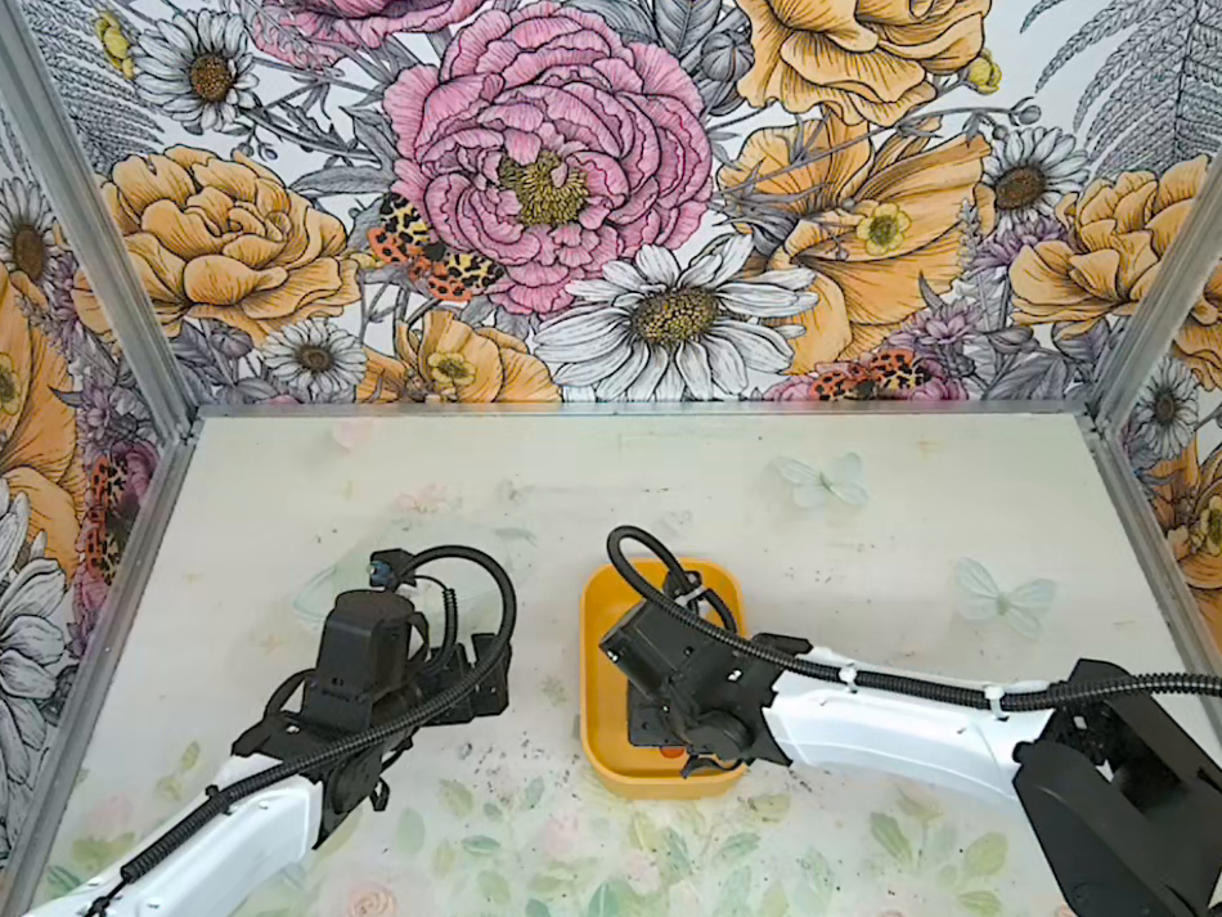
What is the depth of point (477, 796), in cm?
91.7
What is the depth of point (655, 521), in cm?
113.8
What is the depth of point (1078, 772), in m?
0.483
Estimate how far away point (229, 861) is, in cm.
53.1
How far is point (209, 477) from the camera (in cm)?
118.0
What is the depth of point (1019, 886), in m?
0.865
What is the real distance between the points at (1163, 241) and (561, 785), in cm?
88.8
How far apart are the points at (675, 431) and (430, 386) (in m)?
0.323
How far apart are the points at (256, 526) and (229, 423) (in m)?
0.190
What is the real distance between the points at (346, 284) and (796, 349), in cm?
54.7
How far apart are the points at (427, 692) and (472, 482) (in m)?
0.433
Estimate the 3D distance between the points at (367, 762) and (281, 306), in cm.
69.2
